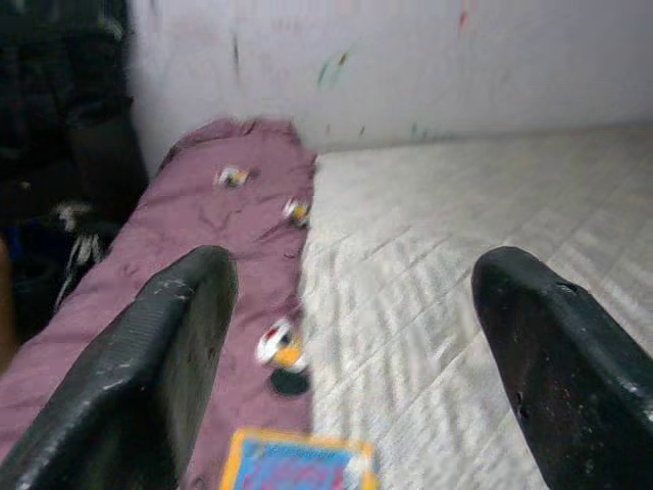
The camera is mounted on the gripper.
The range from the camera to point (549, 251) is 31.2 inches.
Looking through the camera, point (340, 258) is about 32.8 inches away.
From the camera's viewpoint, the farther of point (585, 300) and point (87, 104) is point (87, 104).
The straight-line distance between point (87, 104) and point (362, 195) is 28.4 inches.
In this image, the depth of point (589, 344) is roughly 2.4 inches.
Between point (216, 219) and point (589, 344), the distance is 37.8 inches.
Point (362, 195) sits 43.1 inches from the camera.
